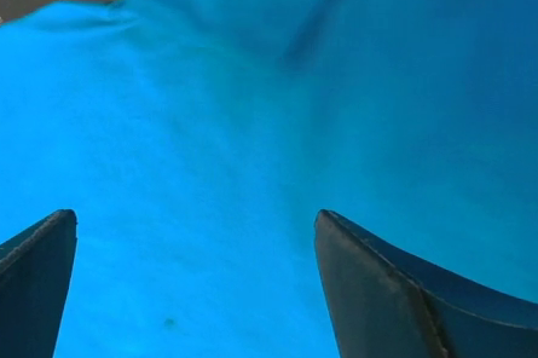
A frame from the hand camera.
What side-to-side motion aligns the claw with the blue cloth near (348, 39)?
Answer: right: 5.3cm
If the end effector travels 10cm straight along where it's pointed, does it stop short of the blue cloth? (Y/N)
Answer: N
